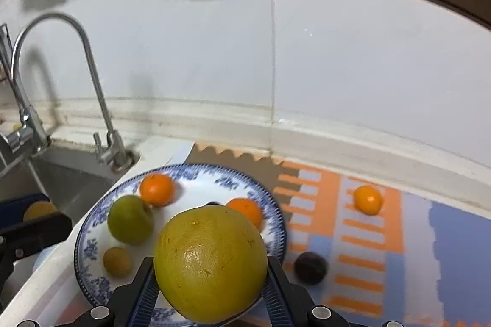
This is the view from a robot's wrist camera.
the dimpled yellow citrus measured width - 4.4 cm
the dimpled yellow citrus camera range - 8.5 cm
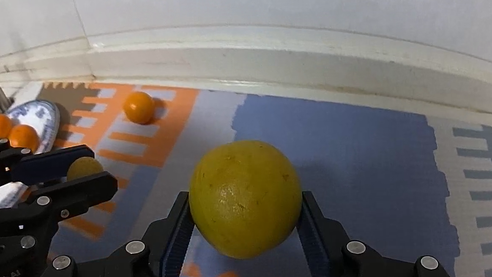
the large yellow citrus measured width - 4.5 cm
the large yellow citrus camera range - 8.6 cm
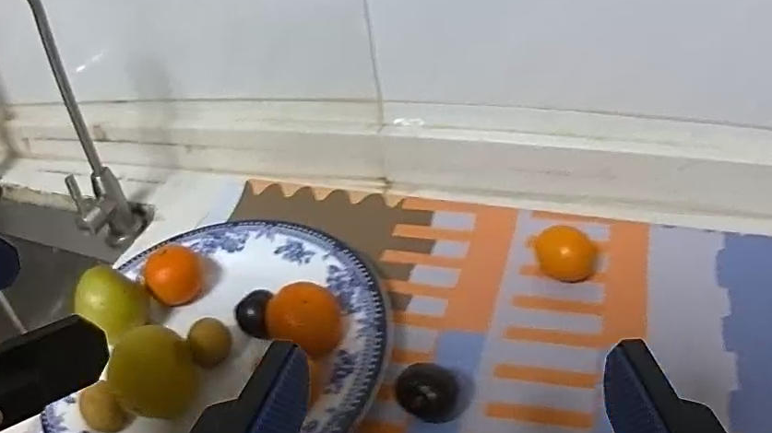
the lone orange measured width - 3.2 cm
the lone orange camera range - 31.6 cm
